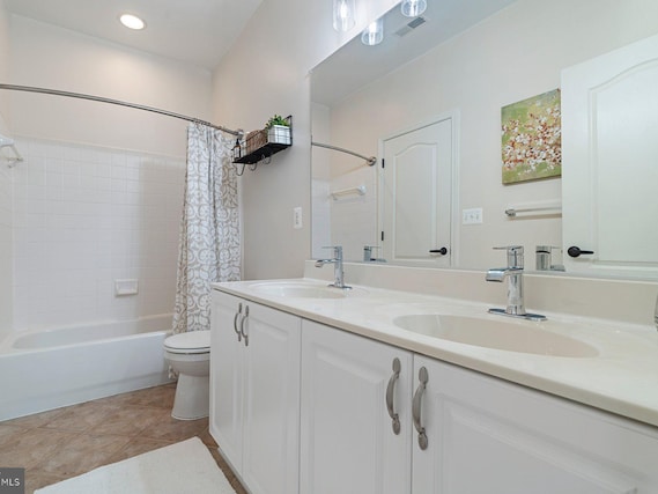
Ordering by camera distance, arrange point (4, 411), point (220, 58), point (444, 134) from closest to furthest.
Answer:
point (444, 134) < point (4, 411) < point (220, 58)

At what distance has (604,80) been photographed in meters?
0.90

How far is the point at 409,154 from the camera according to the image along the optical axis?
138cm

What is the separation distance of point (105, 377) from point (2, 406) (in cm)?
50

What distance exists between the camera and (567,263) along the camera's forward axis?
0.95m

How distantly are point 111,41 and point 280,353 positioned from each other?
309 cm

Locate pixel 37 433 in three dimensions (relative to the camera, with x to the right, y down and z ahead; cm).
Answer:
(-155, 99, 170)

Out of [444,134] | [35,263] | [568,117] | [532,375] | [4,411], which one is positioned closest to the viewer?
[532,375]

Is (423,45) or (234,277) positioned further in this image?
(234,277)

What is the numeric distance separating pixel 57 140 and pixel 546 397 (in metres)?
3.31

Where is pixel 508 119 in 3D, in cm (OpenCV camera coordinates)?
(56, -40, 108)

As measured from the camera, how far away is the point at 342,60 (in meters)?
1.68

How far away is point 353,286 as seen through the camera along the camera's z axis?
1577mm

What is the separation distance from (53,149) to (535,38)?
3108 mm

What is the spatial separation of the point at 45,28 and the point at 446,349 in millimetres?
3516

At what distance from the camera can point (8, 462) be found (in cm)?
146

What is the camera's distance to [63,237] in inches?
99.2

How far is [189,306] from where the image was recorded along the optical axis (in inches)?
88.6

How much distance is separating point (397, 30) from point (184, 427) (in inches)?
87.9

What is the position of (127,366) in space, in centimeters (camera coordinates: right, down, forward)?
(-137, 81, 221)

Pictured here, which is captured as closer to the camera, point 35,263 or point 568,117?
point 568,117

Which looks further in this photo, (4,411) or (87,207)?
(87,207)

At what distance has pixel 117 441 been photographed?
1659 mm
